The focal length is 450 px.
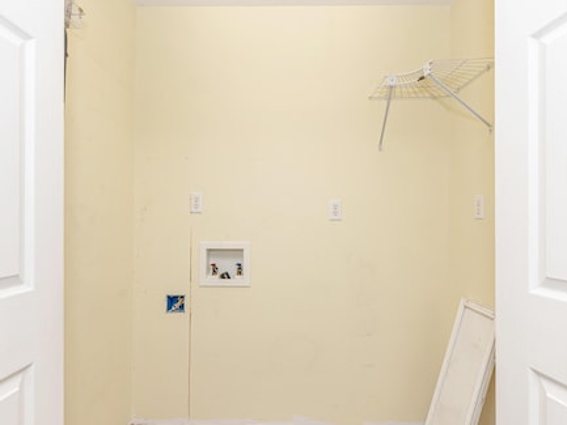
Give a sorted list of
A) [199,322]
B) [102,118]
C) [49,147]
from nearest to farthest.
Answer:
[49,147] → [102,118] → [199,322]

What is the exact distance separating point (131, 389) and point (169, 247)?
789mm

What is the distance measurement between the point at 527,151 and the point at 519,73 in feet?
0.61

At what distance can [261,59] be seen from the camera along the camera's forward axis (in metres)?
2.44

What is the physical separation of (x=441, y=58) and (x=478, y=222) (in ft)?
3.07

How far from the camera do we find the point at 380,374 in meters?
2.38

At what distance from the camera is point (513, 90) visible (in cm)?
106

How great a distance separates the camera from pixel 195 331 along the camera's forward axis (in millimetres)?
2414

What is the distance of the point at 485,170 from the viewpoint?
203 cm

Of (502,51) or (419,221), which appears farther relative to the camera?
(419,221)

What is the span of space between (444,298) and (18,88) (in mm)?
2150

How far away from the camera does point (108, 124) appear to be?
82.9 inches

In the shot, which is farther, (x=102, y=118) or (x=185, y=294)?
(x=185, y=294)

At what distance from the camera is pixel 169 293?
2.42m

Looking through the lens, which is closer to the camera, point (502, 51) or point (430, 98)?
point (502, 51)

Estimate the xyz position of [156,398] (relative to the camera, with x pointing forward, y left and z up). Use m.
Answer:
(2.40, 0.69, -1.01)

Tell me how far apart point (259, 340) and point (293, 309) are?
0.25 meters

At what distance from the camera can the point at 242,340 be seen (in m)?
2.41

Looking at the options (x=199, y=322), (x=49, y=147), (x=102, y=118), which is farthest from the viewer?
(x=199, y=322)

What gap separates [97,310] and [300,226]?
108 cm

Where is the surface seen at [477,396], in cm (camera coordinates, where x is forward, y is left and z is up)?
(184, -80, -77)

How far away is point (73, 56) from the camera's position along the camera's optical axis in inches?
70.7

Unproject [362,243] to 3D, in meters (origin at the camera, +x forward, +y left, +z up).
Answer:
(2.41, -0.42, -0.17)
